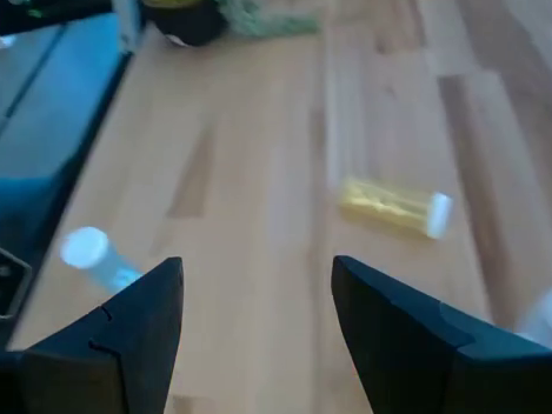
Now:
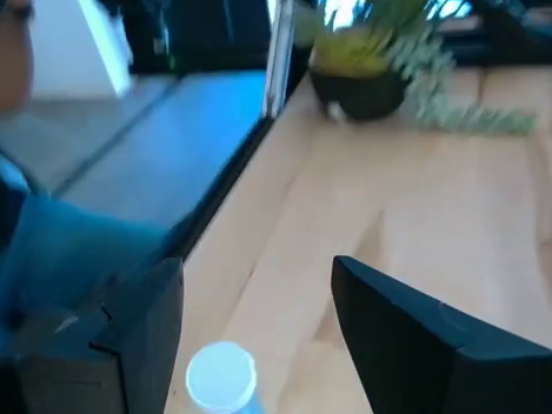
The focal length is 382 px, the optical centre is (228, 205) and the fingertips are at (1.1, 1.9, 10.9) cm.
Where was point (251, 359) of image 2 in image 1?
[104, 234]
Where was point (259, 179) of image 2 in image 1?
[126, 110]
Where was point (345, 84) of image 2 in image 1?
[173, 15]
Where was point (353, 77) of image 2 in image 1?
[179, 7]
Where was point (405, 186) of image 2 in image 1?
[230, 92]
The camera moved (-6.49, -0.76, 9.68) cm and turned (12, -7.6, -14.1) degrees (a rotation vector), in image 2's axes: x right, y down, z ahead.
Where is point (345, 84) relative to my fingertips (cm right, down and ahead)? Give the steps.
In image 1: (173, 15)
Lens distortion: small
With the camera's turn undone = (173, 15) rotated by (-12, 7.6, 14.1) degrees = (261, 105)
Disparity in x = 261 − 345 = -84 px
Pixels from centre = 261 − 228 = 33 px
Depth = (focal length × move right − pixels from centre × move ahead) ÷ disparity = (382 × (-6.49) − 33 × 9.68) ÷ (-84) = (-2479.18 − 319.44) ÷ (-84) = -2798.62 ÷ (-84) = 33.3 cm
Right of the camera ≈ 10.3 cm
Down from the camera ≈ -10.7 cm
Offset = (right, down, depth) − fingertips = (10.3, -10.7, 33.3) − (1.1, 1.9, 10.9) = (9.2, -12.6, 22.4) cm
Between the fingers? no
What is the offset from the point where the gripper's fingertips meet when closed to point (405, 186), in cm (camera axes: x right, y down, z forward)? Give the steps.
In image 1: (230, 92)
Lens distortion: small
With the camera's turn undone = (230, 92) rotated by (-12, 7.6, 14.1) degrees = (297, 183)
Disparity in x = 297 − 405 = -108 px
Pixels from centre = 297 − 228 = 69 px
Depth = (focal length × move right − pixels from centre × move ahead) ÷ disparity = (382 × (-6.49) − 69 × 9.68) ÷ (-108) = (-2479.18 − 667.92) ÷ (-108) = -3147.1 ÷ (-108) = 29.1 cm
Right of the camera ≈ 13.7 cm
Down from the camera ≈ -1.5 cm
Offset = (right, down, depth) − fingertips = (13.7, -1.5, 29.1) − (1.1, 1.9, 10.9) = (12.6, -3.4, 18.2) cm
Between the fingers? no
